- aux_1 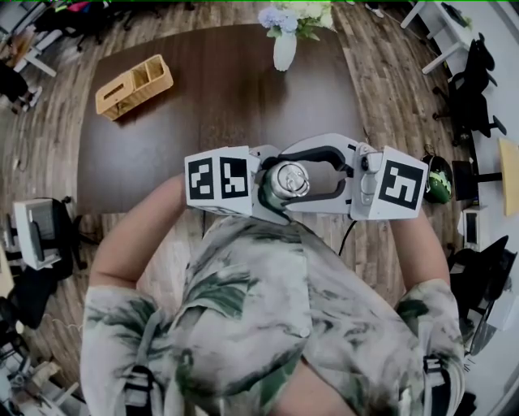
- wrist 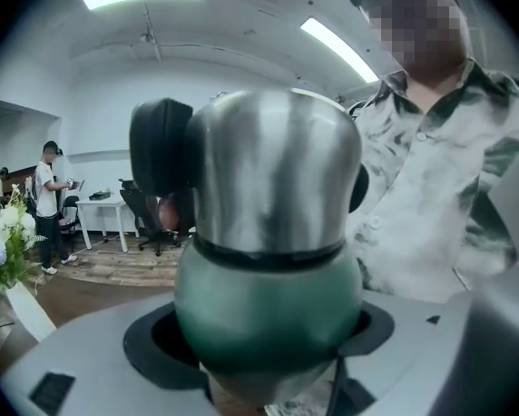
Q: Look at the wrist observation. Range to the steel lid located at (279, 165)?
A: 75 mm
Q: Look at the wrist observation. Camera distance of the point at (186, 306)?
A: 74 mm
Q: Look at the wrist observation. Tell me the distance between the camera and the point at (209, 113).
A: 80 mm
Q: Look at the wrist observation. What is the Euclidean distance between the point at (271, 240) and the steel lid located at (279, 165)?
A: 43 mm
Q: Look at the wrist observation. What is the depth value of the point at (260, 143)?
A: 74 mm
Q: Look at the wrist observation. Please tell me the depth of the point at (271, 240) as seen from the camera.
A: 77 mm
